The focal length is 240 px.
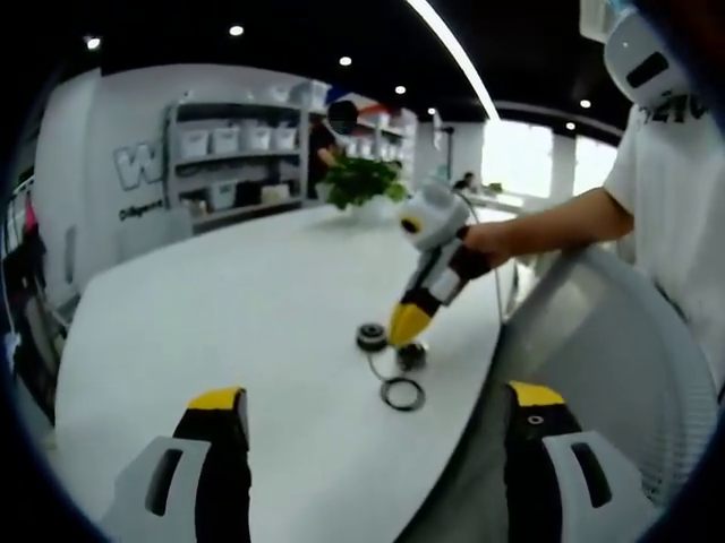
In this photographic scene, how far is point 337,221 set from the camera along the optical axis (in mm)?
1055

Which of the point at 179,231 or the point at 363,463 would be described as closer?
the point at 363,463

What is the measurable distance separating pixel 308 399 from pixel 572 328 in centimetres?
31.1

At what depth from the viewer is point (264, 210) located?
263.1 cm

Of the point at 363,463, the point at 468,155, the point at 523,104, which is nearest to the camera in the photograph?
the point at 363,463

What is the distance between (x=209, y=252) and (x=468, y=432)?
0.837 m

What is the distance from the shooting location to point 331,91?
279.6cm

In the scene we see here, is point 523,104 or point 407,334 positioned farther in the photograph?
point 523,104

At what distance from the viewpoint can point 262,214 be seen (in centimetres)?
262.2

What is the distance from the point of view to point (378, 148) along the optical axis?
339.8 cm

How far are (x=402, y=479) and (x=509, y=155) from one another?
541.7 cm

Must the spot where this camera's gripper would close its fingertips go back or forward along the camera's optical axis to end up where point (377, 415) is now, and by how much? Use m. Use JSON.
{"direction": "forward", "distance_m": 0.100}

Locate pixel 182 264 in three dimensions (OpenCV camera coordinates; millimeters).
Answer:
(-583, -46, 584)

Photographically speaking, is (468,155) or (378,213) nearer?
(378,213)

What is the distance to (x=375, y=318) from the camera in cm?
37.8

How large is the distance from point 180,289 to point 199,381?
0.336 metres

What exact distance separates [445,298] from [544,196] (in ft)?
16.906

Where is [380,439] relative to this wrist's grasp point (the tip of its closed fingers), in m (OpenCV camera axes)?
(0.005, 0.092, 0.074)

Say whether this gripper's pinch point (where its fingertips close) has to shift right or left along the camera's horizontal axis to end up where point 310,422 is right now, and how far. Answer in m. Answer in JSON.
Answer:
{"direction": "left", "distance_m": 0.062}

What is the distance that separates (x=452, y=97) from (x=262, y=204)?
4176mm

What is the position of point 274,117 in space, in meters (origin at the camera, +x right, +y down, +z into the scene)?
(-1.101, -1.863, 2.158)

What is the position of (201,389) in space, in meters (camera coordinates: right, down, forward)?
(-0.205, 0.134, 0.216)

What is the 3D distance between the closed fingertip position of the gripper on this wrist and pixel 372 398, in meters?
0.140

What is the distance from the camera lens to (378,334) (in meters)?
0.313

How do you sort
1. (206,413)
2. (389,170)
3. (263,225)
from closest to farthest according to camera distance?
(206,413) < (389,170) < (263,225)

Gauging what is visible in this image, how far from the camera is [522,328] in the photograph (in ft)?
1.041

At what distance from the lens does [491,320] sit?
0.369 metres
